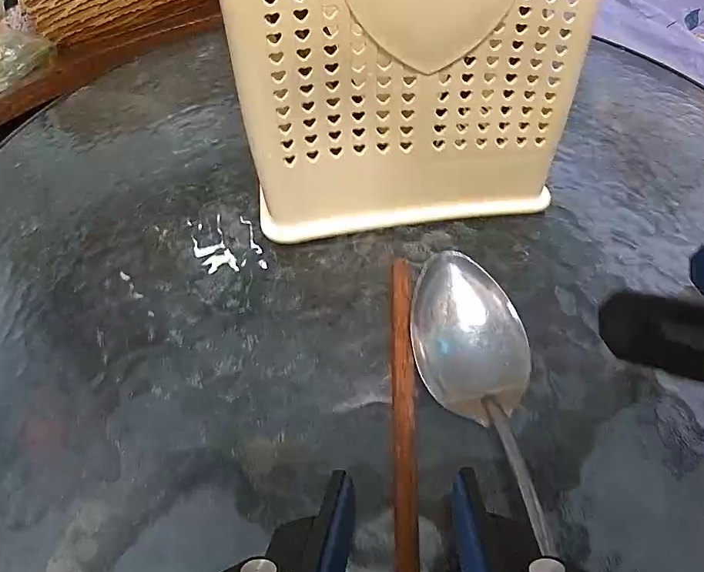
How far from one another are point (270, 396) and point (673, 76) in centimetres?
52.5

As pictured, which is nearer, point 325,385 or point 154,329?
point 325,385

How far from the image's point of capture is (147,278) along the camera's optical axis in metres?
0.20

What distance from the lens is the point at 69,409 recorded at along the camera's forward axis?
0.500ft

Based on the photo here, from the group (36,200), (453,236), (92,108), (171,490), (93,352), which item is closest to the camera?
(171,490)

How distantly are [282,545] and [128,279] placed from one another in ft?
0.50

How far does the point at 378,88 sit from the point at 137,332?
0.13 m

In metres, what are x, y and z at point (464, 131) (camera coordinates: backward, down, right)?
(-0.176, -0.062, 0.042)

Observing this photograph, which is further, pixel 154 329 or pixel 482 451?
pixel 154 329

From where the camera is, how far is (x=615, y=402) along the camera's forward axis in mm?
140

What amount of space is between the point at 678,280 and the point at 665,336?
12.2cm

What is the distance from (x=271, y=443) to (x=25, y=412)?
108 millimetres

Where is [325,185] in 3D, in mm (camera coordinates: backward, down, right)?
(-188, -40, -11)

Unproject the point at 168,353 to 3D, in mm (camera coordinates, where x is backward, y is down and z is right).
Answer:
(-167, 23, -69)

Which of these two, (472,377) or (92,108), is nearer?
(472,377)

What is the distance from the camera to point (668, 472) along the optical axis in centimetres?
12.0

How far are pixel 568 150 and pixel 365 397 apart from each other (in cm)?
20.5

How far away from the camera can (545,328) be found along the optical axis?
0.16 meters

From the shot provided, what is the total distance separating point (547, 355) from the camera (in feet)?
0.51

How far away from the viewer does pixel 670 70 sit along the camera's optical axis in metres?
0.41

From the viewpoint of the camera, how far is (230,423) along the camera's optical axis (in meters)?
0.14

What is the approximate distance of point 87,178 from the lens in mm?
272

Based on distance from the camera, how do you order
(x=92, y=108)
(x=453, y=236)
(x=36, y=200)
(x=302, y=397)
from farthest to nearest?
1. (x=92, y=108)
2. (x=36, y=200)
3. (x=453, y=236)
4. (x=302, y=397)
